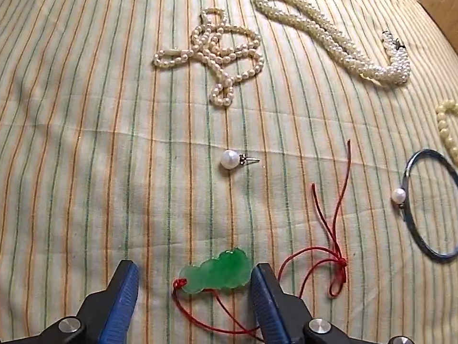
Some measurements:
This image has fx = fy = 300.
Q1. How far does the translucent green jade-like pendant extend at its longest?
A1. approximately 2.9 centimetres

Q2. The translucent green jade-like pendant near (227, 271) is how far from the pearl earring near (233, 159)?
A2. approximately 5.1 centimetres

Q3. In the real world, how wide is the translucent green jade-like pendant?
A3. approximately 1.4 centimetres

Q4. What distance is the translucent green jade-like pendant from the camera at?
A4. approximately 12.1 centimetres

